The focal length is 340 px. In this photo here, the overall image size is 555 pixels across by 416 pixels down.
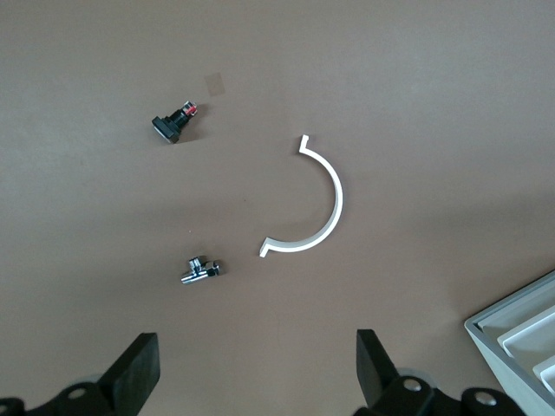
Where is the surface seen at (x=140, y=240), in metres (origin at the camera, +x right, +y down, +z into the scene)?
(-0.223, 0.046, 0.533)

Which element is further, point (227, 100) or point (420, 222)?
point (420, 222)

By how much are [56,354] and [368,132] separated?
0.64 m

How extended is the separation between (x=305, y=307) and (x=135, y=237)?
297 mm

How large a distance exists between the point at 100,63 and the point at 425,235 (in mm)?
552

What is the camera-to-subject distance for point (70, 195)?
0.52 m

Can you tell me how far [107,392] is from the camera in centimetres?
11.2

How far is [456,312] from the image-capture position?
1.836ft

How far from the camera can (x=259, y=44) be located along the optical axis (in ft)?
1.55

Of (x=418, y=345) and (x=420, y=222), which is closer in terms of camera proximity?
(x=420, y=222)

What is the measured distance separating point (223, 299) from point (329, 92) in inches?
14.37

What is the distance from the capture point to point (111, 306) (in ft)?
1.83

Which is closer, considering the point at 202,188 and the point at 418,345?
the point at 202,188

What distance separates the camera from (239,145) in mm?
502

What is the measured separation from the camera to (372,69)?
0.48 meters

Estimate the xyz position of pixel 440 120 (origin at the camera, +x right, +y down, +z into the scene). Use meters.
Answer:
(0.237, -0.135, 0.495)

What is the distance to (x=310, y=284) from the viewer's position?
0.55 meters

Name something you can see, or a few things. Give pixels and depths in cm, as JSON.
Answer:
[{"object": "black switch", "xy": [173, 126], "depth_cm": 46.2}, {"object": "white curved strip", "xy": [339, 198], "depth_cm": 50.5}]
